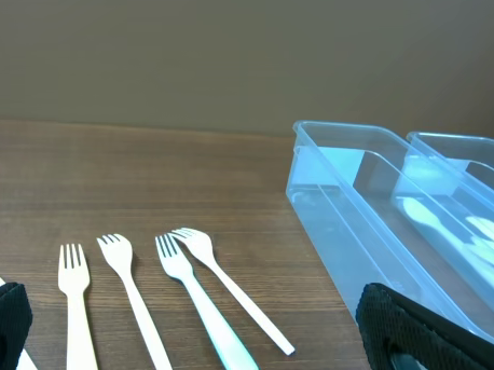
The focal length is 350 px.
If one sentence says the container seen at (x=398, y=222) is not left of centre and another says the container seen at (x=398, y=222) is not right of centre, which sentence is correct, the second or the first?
The first
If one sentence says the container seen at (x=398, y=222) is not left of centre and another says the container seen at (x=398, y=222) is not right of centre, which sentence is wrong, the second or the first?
The second
